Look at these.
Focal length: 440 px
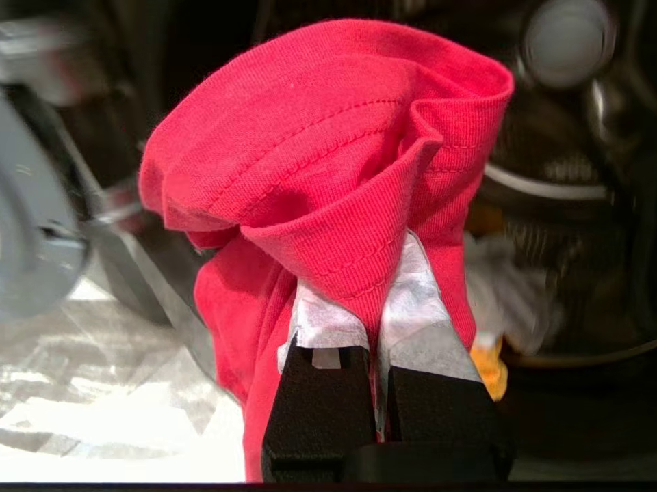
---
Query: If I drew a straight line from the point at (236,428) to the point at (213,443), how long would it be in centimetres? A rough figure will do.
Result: 4
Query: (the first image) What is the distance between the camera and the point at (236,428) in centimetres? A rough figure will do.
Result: 75
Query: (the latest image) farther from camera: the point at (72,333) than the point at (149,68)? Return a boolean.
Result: True
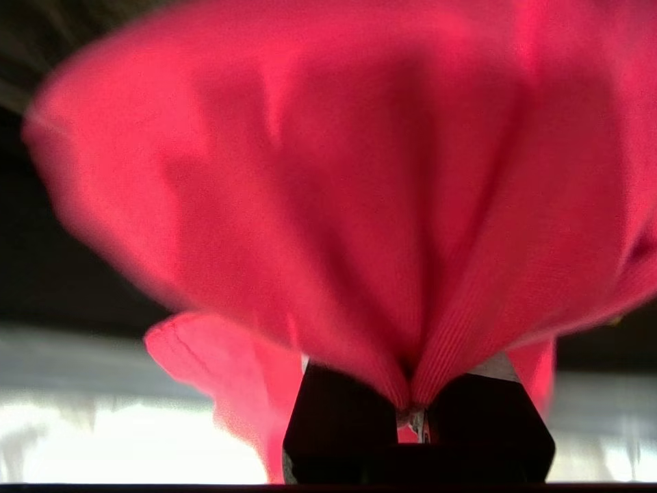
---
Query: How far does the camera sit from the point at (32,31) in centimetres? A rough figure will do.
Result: 19
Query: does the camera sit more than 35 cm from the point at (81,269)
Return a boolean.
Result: False
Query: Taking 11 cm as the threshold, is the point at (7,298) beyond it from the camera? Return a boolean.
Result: True
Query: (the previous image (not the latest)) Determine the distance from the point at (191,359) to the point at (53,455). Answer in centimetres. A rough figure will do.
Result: 26
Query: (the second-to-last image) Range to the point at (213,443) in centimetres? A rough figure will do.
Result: 74
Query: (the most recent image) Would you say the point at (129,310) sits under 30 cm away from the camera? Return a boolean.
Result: True
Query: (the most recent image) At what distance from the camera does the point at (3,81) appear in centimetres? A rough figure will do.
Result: 19
